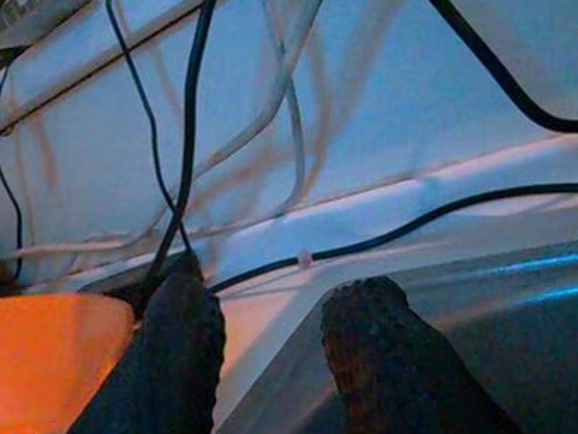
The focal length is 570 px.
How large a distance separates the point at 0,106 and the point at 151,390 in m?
0.49

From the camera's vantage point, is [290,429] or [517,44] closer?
[290,429]

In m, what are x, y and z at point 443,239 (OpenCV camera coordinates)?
(0.093, 0.014, 0.347)

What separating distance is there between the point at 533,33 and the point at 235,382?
245mm

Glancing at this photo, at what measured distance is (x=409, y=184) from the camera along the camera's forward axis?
0.37 m

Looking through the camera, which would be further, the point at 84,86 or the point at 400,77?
the point at 84,86

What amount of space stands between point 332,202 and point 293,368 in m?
0.15

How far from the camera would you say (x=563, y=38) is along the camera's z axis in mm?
310

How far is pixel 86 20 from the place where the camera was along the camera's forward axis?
1.343 feet

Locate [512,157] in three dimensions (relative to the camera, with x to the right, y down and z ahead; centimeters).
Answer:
(12.8, -3.4, 33.8)

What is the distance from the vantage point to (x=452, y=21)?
0.823 ft

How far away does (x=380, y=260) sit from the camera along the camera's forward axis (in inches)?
14.02

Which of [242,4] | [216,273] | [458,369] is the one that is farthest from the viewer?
[216,273]

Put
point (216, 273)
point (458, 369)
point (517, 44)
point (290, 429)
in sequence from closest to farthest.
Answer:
point (458, 369) → point (290, 429) → point (517, 44) → point (216, 273)

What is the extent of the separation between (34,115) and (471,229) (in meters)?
0.40

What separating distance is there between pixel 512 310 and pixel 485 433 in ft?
0.72

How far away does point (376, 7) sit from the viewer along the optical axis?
34.2 cm

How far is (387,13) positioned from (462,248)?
0.14m

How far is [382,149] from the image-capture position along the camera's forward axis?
37.7 centimetres

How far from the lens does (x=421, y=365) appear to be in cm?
7.4

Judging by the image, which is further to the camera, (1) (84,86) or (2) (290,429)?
(1) (84,86)

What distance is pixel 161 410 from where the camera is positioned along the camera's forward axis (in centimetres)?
6.4

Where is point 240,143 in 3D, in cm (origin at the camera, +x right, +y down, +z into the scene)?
(-3.0, -4.5, 34.7)
